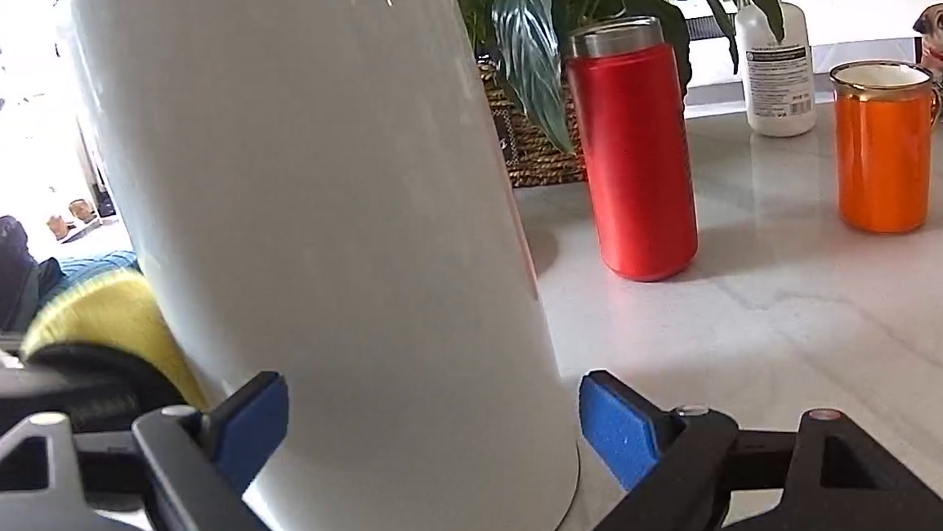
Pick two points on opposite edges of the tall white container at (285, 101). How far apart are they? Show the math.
Real size ≈ 10.0 cm
Edges: (155, 290), (506, 180)
Size in pixels = sqrt((506 - 155)^2 + (290 - 180)^2) = 368 px
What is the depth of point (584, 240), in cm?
45.4
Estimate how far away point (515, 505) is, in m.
0.180
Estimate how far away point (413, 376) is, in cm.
15.4
